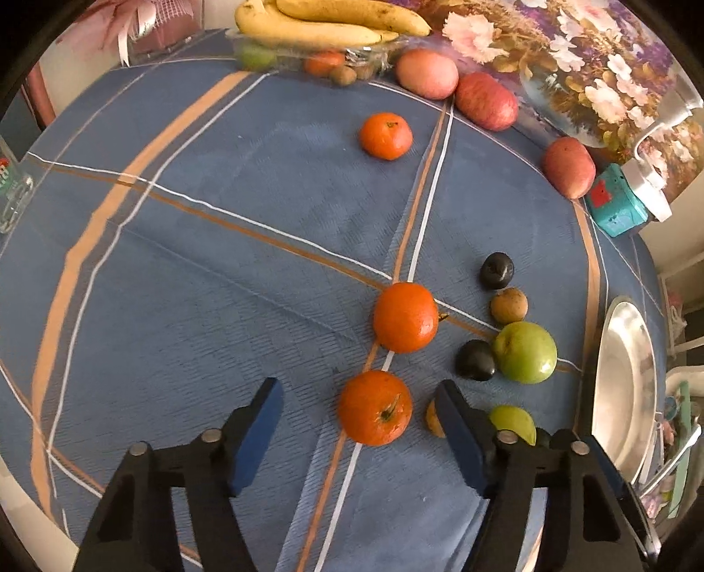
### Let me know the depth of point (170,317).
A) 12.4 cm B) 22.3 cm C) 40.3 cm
A)

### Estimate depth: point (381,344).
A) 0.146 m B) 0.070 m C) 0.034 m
A)

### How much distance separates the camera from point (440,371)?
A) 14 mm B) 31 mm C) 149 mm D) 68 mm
C)

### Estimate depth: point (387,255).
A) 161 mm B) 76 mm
A)

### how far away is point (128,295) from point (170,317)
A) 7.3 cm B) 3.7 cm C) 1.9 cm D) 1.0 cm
B)

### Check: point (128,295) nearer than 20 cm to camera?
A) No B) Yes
B)

